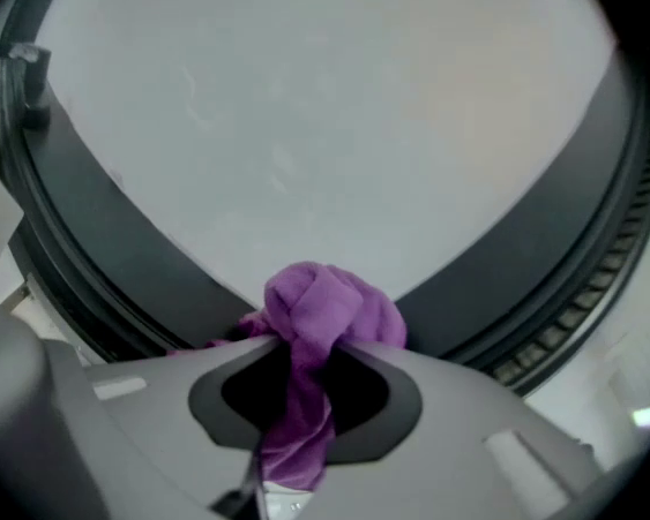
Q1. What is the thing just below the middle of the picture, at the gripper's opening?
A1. A crumpled purple cloth

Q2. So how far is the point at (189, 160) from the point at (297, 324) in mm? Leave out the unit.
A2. 129

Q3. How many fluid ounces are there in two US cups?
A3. 16 fluid ounces

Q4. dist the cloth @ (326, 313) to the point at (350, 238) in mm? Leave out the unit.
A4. 60

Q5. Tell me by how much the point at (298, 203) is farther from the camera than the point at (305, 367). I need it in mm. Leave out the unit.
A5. 25

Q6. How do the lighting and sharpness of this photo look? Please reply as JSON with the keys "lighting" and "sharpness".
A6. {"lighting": "fairly even, with dark corners and a small bright spot near the right edge", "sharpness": "somewhat soft"}

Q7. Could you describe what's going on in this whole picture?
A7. A grey gripper at the bottom of the view has a crumpled purple cloth bunched up at its opening. Beyond it is a large pale, smooth surface bordered by a wide dark curved rim, with ridges along the outer edge on the right.

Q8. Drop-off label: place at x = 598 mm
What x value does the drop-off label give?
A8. 598 mm

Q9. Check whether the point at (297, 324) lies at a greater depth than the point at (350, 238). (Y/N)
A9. N

